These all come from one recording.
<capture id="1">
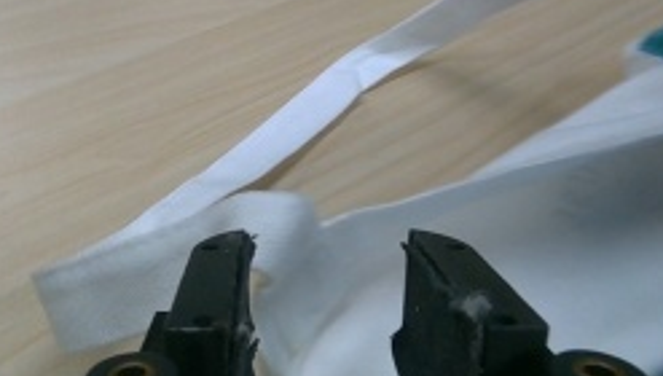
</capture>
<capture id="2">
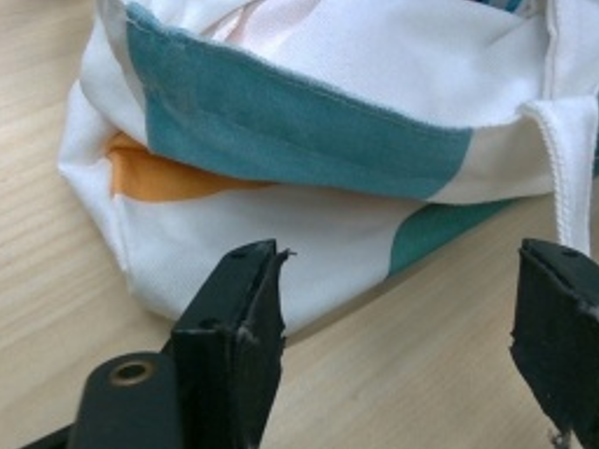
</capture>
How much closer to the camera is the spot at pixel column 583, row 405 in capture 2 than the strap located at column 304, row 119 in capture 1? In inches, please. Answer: 7.6
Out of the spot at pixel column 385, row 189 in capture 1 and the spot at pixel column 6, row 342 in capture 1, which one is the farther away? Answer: spot at pixel column 385, row 189 in capture 1
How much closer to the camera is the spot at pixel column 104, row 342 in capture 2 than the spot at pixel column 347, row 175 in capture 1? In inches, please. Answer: 3.6
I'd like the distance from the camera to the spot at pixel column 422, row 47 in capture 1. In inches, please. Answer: 12.0
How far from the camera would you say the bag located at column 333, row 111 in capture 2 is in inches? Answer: 5.1
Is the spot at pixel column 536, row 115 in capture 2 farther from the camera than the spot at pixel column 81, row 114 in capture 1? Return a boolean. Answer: false
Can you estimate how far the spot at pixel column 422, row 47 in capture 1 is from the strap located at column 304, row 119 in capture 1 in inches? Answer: 3.2
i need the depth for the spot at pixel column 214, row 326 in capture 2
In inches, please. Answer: 2.9
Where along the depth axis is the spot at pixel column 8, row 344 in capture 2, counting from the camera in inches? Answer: 6.1
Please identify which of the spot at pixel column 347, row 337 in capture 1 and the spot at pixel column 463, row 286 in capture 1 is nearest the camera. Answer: spot at pixel column 463, row 286 in capture 1
